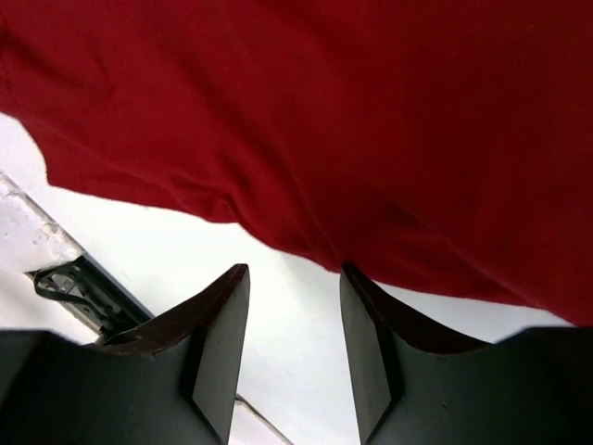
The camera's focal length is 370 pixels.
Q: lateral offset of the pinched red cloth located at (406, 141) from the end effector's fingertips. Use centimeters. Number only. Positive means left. -3.7
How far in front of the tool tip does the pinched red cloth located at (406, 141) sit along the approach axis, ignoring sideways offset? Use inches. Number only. 0.7
